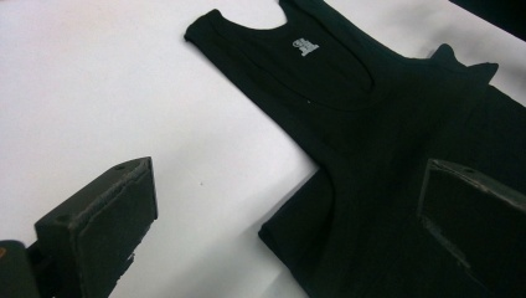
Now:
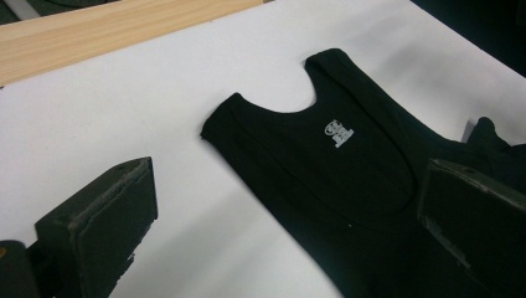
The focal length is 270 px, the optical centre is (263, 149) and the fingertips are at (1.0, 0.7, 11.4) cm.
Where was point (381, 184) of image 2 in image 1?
[341, 81]
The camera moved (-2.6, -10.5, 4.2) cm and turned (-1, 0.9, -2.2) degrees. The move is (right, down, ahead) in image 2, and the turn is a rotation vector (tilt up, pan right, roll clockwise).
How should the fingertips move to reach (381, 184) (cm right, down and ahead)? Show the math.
Match in image 1: (341, 81)
Lens distortion: small
Without the rotation = (341, 81) rotated by (1, -0.9, 2.2) degrees = (339, 79)
Disparity in y = 79 - 184 = -105 px
Pixels from centre = 79 - 149 = -70 px
Depth = (focal length * move down - pixels from centre * move ahead) / disparity = (270 * (-10.5) - (-70) * 4.2) / (-105) = (-2835 - (-294)) / (-105) = -2541 / (-105) = 24.2 cm
Right of the camera = (x - centre x) * depth / focal length = (381 - 263) * 24.2 / 270 = 10.6 cm
Down from the camera = (y - centre y) * depth / focal length = (184 - 149) * 24.2 / 270 = 3.1 cm
Offset = (right, down, depth) - fingertips = (10.6, 3.1, 24.2) - (1.0, 0.7, 11.4) = (9.6, 2.4, 12.8) cm
Between the fingers? no
